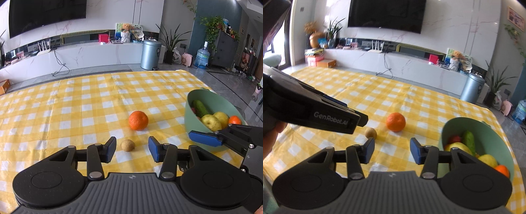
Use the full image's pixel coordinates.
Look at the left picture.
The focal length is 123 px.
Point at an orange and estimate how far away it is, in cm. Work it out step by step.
Position in the image: (138, 120)
Edges: (128, 120), (148, 120)
Size in pixels = 148 - 128 = 20 px
Physical size ~ 4.8 cm
Distance = focal length * physical size / size in pixels = 123 * 4.8 / 20 = 29.5 cm
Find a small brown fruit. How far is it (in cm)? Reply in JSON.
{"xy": [128, 145], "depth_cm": 23.9}
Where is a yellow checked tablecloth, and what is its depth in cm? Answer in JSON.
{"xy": [82, 102], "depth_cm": 35.8}
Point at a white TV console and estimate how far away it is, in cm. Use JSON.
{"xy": [98, 54], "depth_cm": 149.5}
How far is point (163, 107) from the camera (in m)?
0.374
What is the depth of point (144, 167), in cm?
22.5
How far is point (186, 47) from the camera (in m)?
2.121
